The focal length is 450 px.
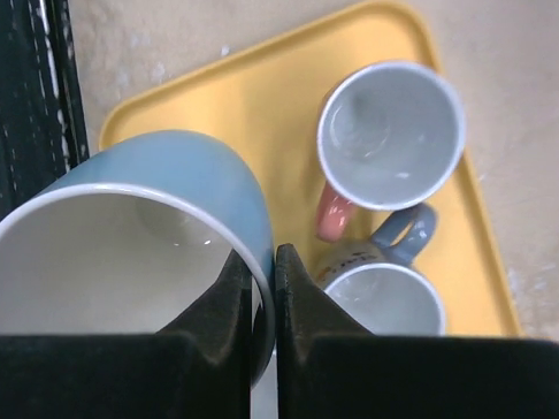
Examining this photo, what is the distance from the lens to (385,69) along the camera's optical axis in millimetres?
203

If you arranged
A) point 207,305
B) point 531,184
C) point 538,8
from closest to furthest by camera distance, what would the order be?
point 207,305
point 538,8
point 531,184

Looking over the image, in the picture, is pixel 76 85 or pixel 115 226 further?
pixel 76 85

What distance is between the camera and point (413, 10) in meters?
0.282

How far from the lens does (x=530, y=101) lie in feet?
0.971

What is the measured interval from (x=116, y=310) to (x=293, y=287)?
92 mm

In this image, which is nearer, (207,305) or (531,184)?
(207,305)

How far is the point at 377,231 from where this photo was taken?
0.271 meters

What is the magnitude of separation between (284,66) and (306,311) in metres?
0.226

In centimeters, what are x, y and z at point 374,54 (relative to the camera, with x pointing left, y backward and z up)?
(-6.0, -28.5, 9.8)

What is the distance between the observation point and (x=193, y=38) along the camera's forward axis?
0.285m

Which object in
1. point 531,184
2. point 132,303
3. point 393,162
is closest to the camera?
point 132,303

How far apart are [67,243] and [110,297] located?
2.9 cm

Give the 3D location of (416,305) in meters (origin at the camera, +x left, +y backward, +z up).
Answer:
(-0.074, -0.247, -0.052)

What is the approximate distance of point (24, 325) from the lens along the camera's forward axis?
0.442 ft

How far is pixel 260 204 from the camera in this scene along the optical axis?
14.6 centimetres

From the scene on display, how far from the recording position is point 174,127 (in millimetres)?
293

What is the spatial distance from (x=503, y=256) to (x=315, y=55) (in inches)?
7.47

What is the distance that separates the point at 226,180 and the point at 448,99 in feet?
0.407

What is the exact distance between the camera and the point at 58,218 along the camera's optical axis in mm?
139

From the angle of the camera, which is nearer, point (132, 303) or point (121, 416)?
point (121, 416)

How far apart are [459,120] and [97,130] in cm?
22.4

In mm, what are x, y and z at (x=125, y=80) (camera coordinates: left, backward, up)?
(100, -290, 84)
